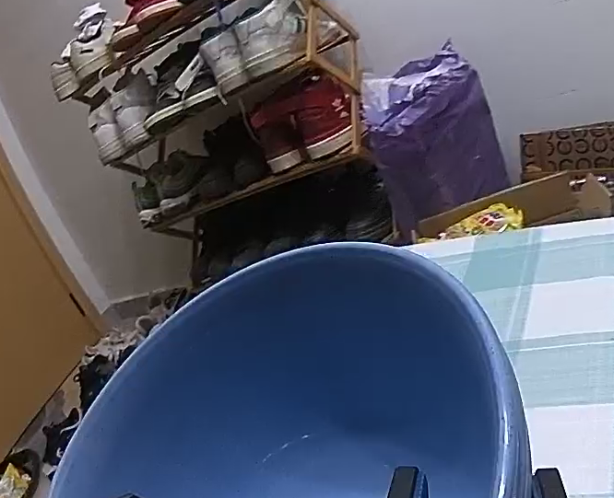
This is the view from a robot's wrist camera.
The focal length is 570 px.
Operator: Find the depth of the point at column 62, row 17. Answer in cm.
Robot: 163.7 centimetres
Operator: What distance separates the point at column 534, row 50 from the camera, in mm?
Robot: 1089 millimetres
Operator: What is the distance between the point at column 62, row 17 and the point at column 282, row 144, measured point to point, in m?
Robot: 1.057 metres
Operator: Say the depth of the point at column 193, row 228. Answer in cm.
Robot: 165.5 centimetres
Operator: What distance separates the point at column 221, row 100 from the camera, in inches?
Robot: 45.5 inches
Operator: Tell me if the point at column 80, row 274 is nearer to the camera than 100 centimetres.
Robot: Nope
